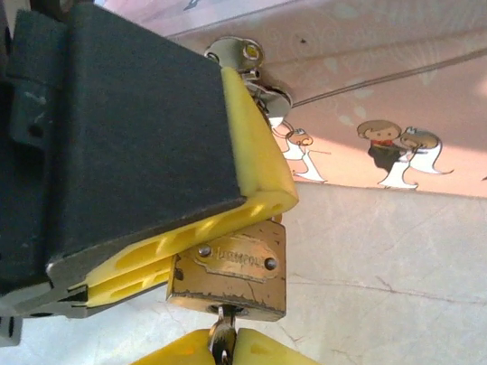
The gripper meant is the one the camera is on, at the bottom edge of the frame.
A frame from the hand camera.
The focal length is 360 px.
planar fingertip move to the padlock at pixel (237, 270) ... Right 0.1 inches; up 0.9 inches.
